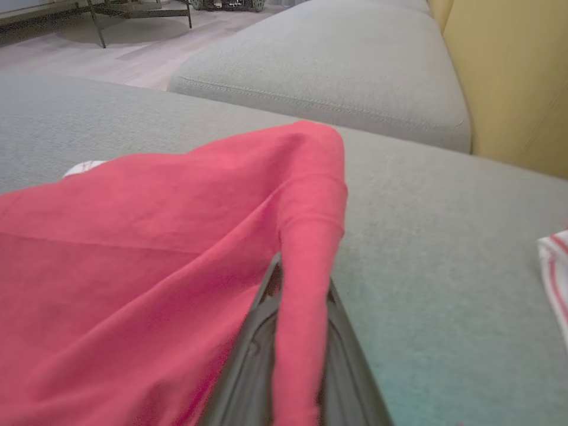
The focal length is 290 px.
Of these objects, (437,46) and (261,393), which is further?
(437,46)

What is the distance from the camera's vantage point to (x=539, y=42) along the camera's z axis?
0.371 m

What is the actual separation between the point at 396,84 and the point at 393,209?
37.8 centimetres

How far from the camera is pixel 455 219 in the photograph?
0.664 feet

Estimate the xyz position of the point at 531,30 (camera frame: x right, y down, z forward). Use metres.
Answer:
(0.347, -0.257, 0.401)

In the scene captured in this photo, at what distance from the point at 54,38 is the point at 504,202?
2.574 meters

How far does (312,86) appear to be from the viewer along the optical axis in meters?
0.492

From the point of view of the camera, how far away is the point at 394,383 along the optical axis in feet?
0.395

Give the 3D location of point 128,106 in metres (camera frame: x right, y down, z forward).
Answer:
(-0.167, -0.114, 0.326)

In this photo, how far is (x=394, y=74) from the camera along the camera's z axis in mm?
521

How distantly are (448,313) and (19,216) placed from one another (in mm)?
200

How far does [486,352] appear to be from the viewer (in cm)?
13.1

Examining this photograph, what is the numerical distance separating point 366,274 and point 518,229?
129 millimetres

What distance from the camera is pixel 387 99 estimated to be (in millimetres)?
472

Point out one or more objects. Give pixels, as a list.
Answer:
- red garment (122, 248)

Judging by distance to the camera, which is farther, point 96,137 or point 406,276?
point 96,137

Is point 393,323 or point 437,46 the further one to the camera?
point 437,46

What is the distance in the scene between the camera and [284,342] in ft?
0.219
